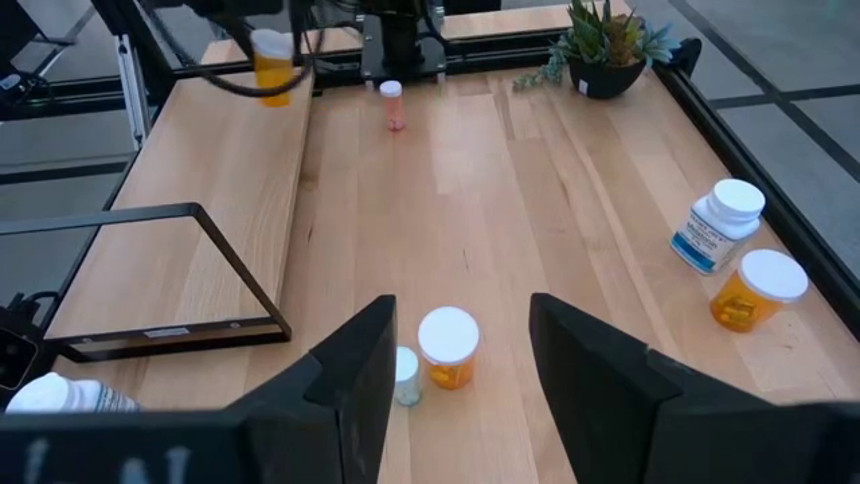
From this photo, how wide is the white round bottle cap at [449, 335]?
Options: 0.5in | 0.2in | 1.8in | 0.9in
1.8in
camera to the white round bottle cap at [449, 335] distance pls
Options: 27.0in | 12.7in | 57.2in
12.7in
